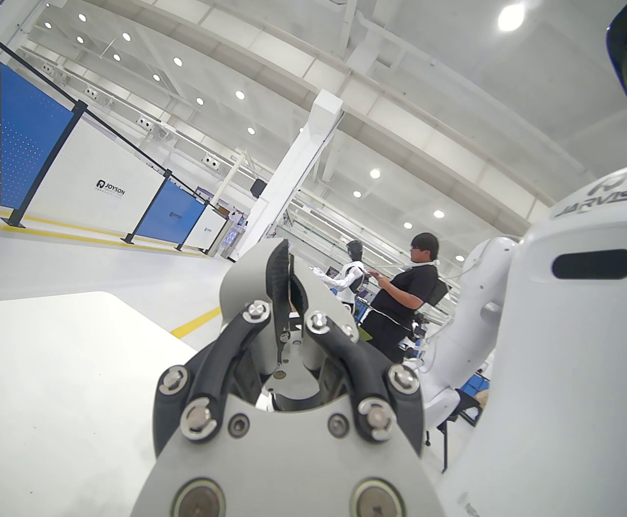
Query: Please determine how far apart the surface at (45, 272) and the surface at (112, 223) are. Roughly is fine. Don't use digits.
Result: one hundred forty-nine centimetres
Query: Need depth of the surface at (45, 272) from the camera. Roughly is fine. Don't use digits.
Result: one hundred forty-eight centimetres
Query: Does the surface at (112, 223) or the surface at (99, 163) sit farther from the camera?
Result: the surface at (112, 223)
Query: How far into the scene is the surface at (116, 180), counting from the camera? Roughly is fine. Don't use digits.
Result: two hundred forty-seven centimetres
Query: distance camera the surface at (68, 246)
Roughly is fine. Don't use digits.
Result: one hundred ninety-five centimetres
